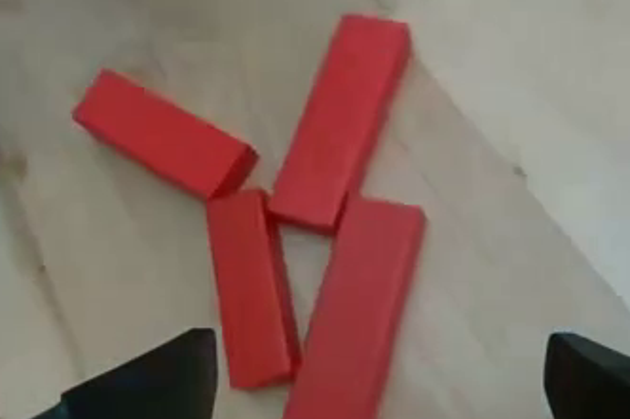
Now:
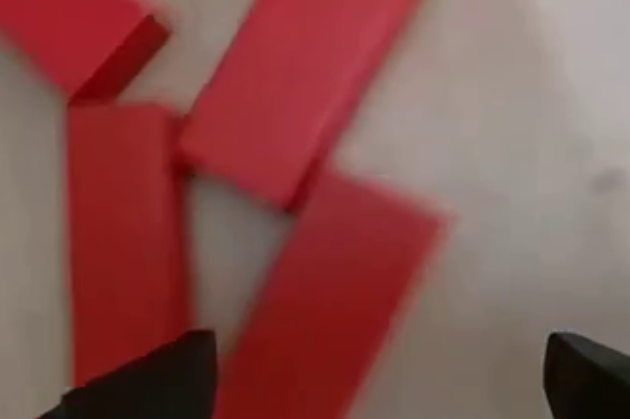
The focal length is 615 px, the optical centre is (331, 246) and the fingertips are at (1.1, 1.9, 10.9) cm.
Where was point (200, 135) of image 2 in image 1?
[279, 199]
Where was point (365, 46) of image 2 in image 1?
[361, 134]
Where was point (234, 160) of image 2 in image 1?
[300, 208]
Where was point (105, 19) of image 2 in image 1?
[223, 154]
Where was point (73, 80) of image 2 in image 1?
[207, 188]
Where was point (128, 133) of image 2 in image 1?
[242, 208]
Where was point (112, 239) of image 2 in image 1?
[240, 270]
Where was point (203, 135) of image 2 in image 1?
[281, 198]
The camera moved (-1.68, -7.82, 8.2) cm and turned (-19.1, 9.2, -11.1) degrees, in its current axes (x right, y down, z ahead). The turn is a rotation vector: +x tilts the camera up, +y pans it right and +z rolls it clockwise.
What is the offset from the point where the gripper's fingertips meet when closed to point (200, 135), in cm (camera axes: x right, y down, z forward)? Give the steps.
In image 1: (279, 199)
Lens distortion: small
With the camera's turn undone = (279, 199) rotated by (19.1, -9.2, 11.1) degrees = (200, -46)
Shift in y = -46 - 135 = -181 px
Pixels from centre = -46 - 246 = -292 px
Depth = (focal length · move down - pixels from centre · move ahead) / shift = (615 · (-7.82) - (-292) · 8.2) / (-181) = (-4809.3 - (-2394.4)) / (-181) = -2414.9 / (-181) = 13.3 cm
Right of the camera = (x - centre x) · depth / focal length = (200 - 331) · 13.3 / 615 = -2.8 cm
Down from the camera = (y - centre y) · depth / focal length = (135 - 246) · 13.3 / 615 = -2.4 cm
Offset = (right, down, depth) - fingertips = (-2.8, -2.4, 13.3) - (1.1, 1.9, 10.9) = (-3.9, -4.3, 2.4) cm
Between the fingers? no
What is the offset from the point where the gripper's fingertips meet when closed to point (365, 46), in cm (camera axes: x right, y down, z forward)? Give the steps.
In image 1: (361, 134)
Lens distortion: small
With the camera's turn undone = (361, 134) rotated by (19.1, -9.2, 11.1) degrees = (305, -101)
Shift in y = -101 - 46 = -147 px
Pixels from centre = -101 - 246 = -347 px
Depth = (focal length · move down - pixels from centre · move ahead) / shift = (615 · (-7.82) - (-347) · 8.2) / (-147) = (-4809.3 - (-2845.4)) / (-147) = -1963.9 / (-147) = 13.4 cm
Right of the camera = (x - centre x) · depth / focal length = (365 - 331) · 13.4 / 615 = 0.7 cm
Down from the camera = (y - centre y) · depth / focal length = (46 - 246) · 13.4 / 615 = -4.4 cm
Offset = (right, down, depth) - fingertips = (0.7, -4.4, 13.4) - (1.1, 1.9, 10.9) = (-0.4, -6.3, 2.5) cm
Between the fingers? no
